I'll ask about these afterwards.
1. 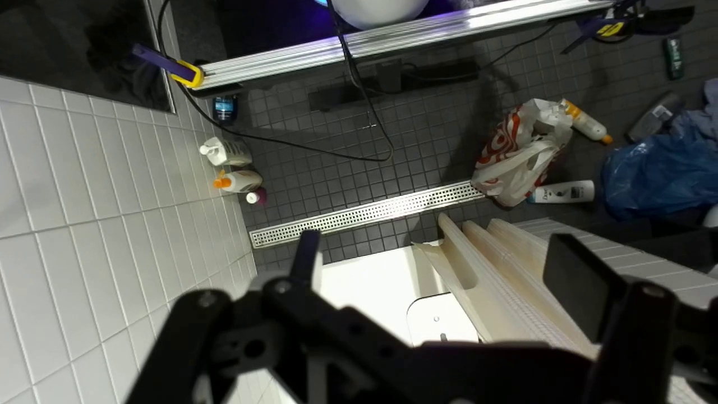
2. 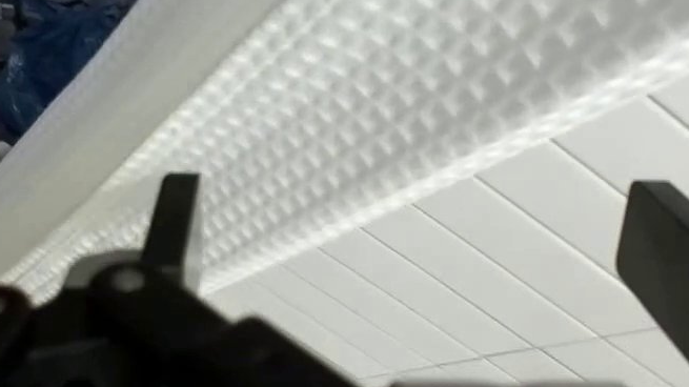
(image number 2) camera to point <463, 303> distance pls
2.4 feet
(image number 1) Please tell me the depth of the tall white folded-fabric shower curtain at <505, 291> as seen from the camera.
2.4 feet
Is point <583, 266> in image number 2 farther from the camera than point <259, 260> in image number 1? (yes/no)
No
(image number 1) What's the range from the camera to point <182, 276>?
3.5 feet
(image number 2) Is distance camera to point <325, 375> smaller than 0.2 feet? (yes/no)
No
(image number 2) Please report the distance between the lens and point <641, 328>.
2.1 feet
